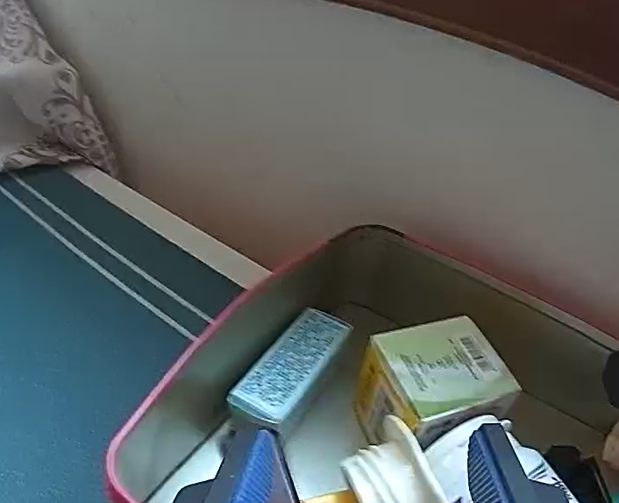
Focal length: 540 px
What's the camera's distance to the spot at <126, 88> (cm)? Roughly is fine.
34 cm.
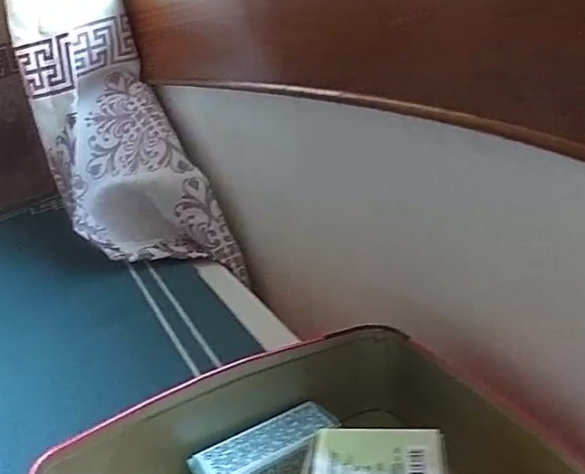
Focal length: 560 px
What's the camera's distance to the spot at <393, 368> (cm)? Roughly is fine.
25 cm.
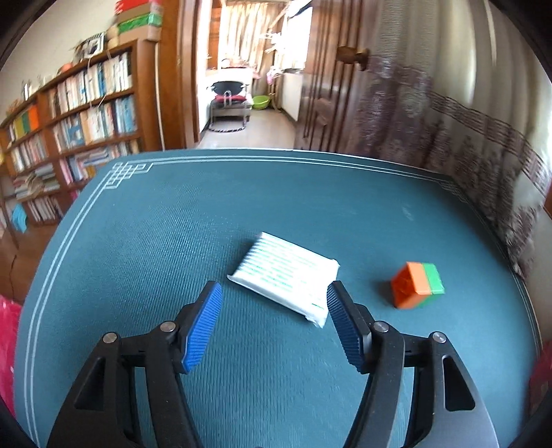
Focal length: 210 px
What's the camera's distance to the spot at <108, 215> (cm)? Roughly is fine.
20 cm.
